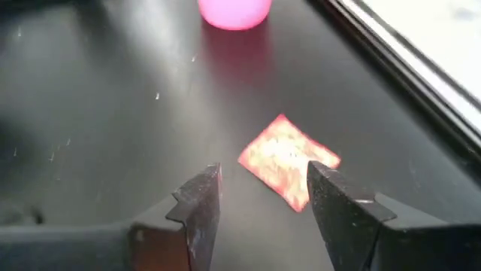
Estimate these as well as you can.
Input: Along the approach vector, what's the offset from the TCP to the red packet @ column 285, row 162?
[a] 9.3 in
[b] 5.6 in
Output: [b]
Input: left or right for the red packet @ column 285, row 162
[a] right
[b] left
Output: [a]
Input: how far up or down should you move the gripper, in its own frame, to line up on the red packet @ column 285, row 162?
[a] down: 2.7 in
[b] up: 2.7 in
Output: [a]
